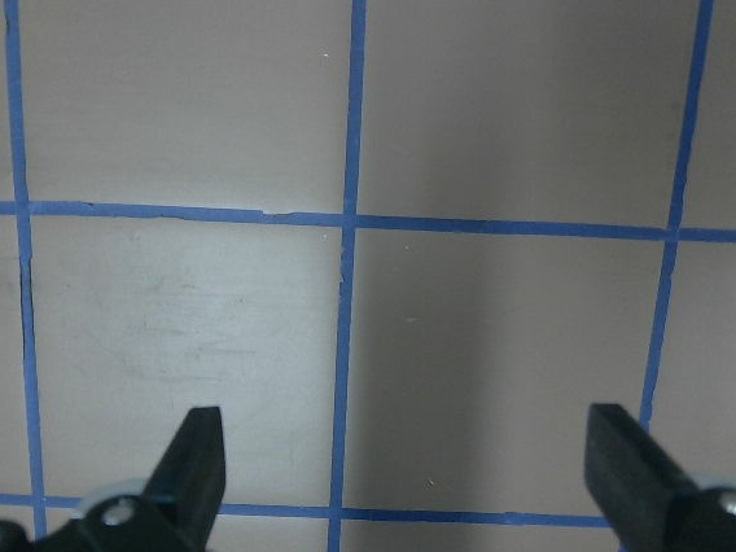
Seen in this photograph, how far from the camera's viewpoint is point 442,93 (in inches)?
16.84

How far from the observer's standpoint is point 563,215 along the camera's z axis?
1.466 ft

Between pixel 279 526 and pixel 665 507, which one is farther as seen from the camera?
pixel 279 526

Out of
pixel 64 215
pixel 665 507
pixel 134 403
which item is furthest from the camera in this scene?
pixel 134 403

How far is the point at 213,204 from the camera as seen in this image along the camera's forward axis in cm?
44.1

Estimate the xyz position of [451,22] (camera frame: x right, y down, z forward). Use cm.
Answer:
(5.8, -17.5, 41.8)

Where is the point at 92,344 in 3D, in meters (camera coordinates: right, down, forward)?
(-0.210, 0.052, 0.460)

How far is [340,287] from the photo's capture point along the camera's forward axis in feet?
1.49

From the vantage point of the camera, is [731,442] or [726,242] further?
[731,442]

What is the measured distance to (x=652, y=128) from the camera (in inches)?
17.15

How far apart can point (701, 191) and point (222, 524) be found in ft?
1.48

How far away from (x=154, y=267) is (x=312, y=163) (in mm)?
141

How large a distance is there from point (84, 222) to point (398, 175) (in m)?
0.23

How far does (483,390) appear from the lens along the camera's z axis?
0.47 metres

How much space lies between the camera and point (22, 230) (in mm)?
441

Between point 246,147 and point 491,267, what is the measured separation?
0.20 metres

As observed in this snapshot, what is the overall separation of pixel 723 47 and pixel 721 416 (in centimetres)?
27.9

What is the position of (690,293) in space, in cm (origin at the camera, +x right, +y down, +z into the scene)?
(24.3, 1.3, 46.1)

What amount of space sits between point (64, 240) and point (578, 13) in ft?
1.32

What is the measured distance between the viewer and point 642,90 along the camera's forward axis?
43.0cm

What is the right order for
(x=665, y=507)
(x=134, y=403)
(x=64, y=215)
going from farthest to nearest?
(x=134, y=403)
(x=64, y=215)
(x=665, y=507)

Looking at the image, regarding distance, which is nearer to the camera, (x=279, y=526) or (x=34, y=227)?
(x=34, y=227)

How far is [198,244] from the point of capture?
0.45m
